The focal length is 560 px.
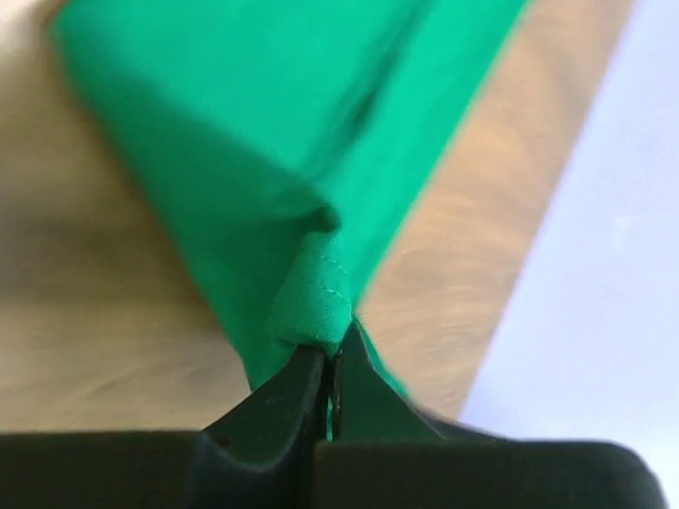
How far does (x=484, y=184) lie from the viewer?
0.470m

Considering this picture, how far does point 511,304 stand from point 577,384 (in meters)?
0.131

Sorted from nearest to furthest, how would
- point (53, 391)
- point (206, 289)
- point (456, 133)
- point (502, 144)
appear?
point (53, 391) → point (206, 289) → point (456, 133) → point (502, 144)

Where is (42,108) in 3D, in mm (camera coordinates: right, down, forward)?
(-83, -41, 160)

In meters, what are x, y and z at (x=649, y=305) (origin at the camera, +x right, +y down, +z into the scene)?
(0.379, 0.063, 0.671)

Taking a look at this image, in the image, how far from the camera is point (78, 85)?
165mm

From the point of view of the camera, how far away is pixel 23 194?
0.542ft

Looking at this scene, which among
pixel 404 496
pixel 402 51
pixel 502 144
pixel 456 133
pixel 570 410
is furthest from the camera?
pixel 570 410

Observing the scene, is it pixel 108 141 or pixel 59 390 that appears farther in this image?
pixel 59 390

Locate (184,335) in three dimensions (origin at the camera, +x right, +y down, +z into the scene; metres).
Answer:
(-0.067, 0.035, 0.244)

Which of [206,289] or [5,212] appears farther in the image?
[206,289]

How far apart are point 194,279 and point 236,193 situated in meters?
0.044

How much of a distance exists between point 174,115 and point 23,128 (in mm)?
47

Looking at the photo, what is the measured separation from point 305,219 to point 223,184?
45 millimetres

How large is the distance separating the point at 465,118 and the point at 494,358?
0.453 m

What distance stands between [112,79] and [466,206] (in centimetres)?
33.1

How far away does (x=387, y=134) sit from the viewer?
11.89 inches

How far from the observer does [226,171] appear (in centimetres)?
21.0

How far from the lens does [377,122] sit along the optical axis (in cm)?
29.0

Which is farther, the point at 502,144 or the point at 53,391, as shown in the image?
the point at 502,144

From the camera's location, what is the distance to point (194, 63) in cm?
19.0

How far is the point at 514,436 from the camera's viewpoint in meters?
0.738

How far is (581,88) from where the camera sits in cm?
59.6
